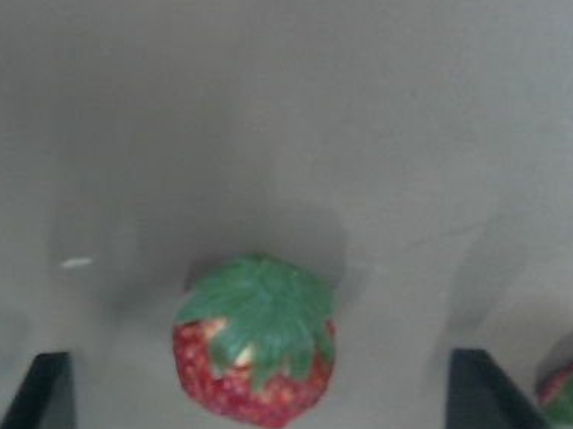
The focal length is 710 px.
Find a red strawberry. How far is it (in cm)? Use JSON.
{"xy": [254, 330], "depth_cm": 13.4}
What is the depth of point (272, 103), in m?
0.12
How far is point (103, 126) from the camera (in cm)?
12.0
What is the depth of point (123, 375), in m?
0.15
